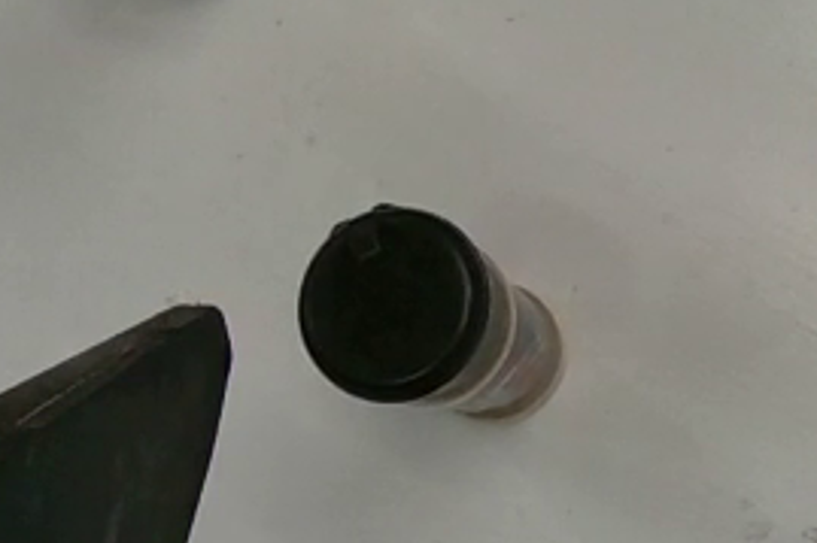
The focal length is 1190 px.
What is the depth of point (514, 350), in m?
0.288
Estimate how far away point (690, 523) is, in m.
0.329
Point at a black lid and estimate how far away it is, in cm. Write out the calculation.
Position in the image: (396, 286)
Edge pixels: (375, 398), (413, 210)
Size in pixels = √((413 - 375)² + (398 - 210)²) = 192 px
Physical size ≈ 4.0 cm
Distance from the camera = focal length × physical size / size in pixels = 1190 × 4.0 / 192 = 24.8 cm
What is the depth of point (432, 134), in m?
0.365
